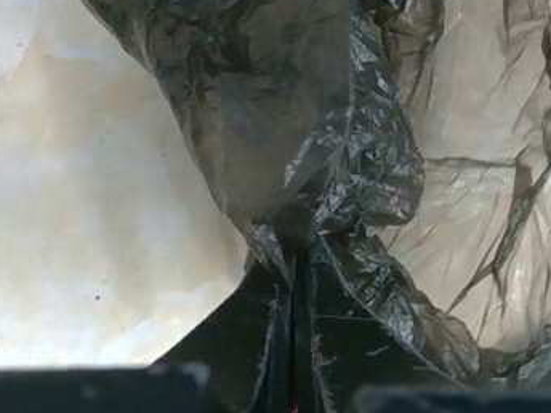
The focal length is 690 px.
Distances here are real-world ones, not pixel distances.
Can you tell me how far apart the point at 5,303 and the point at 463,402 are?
201mm

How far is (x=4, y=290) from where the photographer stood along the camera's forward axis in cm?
21.2

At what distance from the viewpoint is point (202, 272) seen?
9.60 inches

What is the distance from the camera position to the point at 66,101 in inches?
8.40

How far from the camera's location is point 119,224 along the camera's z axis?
8.92 inches

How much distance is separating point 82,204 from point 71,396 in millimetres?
193

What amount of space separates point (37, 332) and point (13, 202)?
0.04m

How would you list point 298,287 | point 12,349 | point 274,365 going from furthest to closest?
point 12,349 → point 298,287 → point 274,365

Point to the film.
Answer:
(439, 80)

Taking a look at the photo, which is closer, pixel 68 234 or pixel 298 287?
pixel 298 287

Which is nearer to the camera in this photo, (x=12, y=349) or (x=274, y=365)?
(x=274, y=365)

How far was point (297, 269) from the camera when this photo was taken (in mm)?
122

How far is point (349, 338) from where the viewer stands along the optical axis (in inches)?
3.61

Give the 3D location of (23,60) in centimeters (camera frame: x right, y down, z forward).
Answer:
(-7.5, -4.4, 20.5)

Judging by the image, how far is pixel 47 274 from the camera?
0.712 ft

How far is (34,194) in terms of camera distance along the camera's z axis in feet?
0.70

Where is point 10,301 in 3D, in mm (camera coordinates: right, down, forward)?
(-80, 28, 213)
